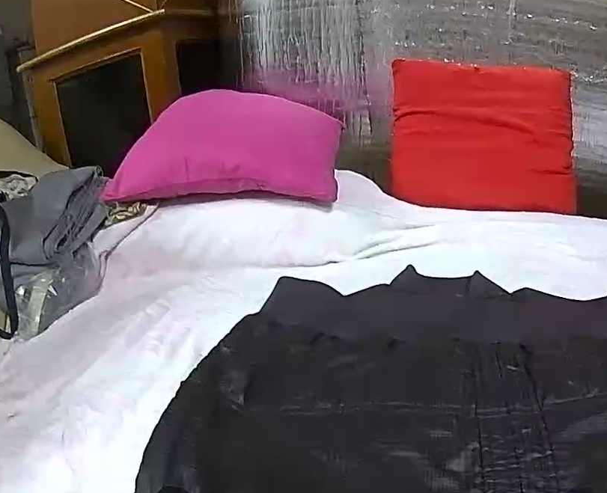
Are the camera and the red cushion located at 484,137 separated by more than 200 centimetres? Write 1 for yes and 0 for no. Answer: 0
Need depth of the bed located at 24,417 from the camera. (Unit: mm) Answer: 454 millimetres
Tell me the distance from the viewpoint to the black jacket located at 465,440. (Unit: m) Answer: 0.263 metres
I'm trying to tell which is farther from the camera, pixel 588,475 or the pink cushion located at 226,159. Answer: the pink cushion located at 226,159
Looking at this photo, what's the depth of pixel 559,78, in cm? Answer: 89.5 centimetres
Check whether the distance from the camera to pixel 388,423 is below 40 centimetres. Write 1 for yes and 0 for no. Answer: 1
